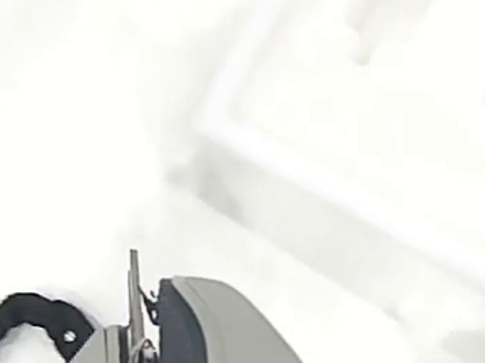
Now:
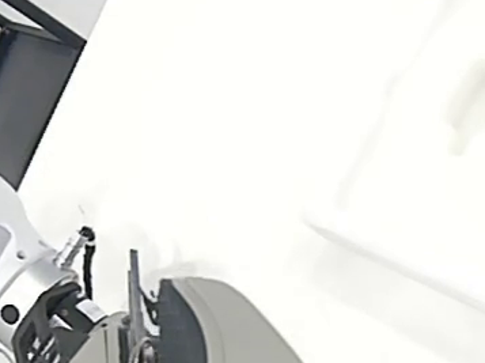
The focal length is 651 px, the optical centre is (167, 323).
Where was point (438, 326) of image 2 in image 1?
[330, 249]
